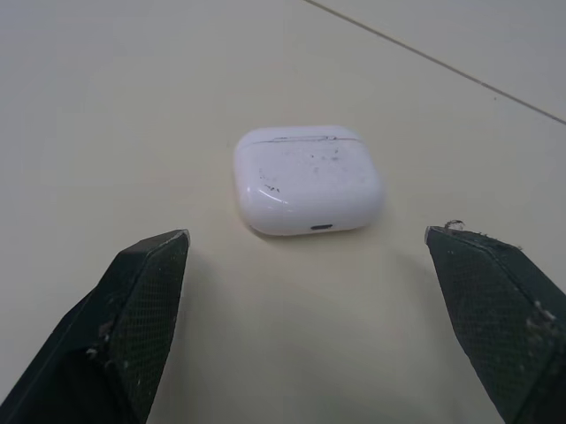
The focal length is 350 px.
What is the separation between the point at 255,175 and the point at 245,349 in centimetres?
5.1

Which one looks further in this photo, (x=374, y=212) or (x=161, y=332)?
(x=374, y=212)

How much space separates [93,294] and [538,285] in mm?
82

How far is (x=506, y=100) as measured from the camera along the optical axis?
0.631ft

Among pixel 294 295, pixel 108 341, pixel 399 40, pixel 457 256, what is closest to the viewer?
pixel 108 341

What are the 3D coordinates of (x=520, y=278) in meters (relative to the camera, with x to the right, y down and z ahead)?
(0.044, 0.013, 0.064)

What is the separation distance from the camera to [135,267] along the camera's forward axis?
0.227 ft

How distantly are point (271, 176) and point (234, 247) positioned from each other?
0.026 meters

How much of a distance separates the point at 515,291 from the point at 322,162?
6.6cm

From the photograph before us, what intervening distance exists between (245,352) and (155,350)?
0.027 meters

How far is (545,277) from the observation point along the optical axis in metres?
0.064

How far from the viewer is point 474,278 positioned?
76 millimetres

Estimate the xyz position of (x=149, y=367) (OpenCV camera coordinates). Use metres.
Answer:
(-0.027, 0.031, 0.068)

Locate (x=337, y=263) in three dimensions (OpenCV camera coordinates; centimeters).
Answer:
(1.7, 1.7, 11.2)

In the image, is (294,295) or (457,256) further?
(294,295)

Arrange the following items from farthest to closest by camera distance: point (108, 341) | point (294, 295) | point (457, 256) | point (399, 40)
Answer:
1. point (399, 40)
2. point (294, 295)
3. point (457, 256)
4. point (108, 341)

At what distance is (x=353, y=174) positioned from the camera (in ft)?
0.367

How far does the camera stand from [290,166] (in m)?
0.111

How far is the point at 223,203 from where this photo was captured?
0.120m

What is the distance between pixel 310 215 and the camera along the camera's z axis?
0.106 m

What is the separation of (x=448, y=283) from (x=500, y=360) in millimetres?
23

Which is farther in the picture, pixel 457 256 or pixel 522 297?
pixel 457 256

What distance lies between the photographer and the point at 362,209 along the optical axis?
0.108m
